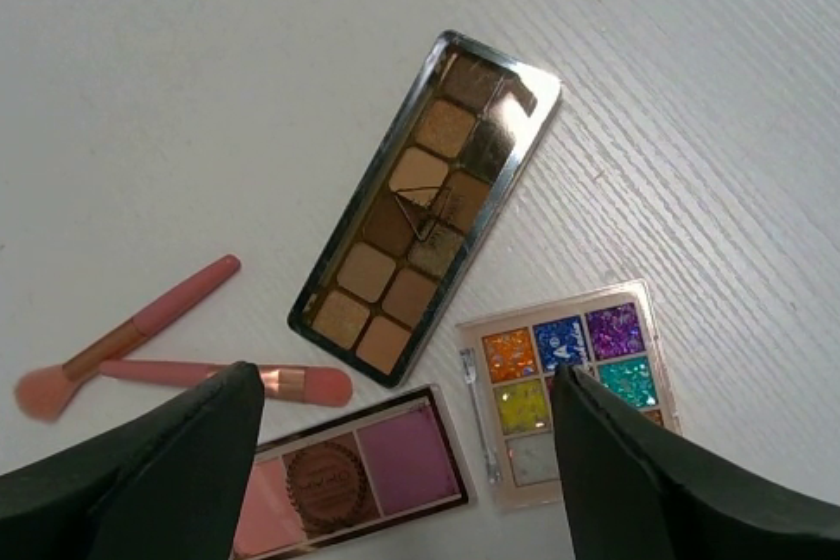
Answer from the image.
**If this photo were printed on clear film and viewed from the back, would the pink palette at (344, 498) be on the left or right of the multicolour palette at (522, 407)? Format: JSON**
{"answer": "right"}

**If you traced a finger across the picture starting from its right side, would it hit the pink palette at (344, 498) after the multicolour palette at (522, 407)? Format: JSON**
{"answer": "yes"}

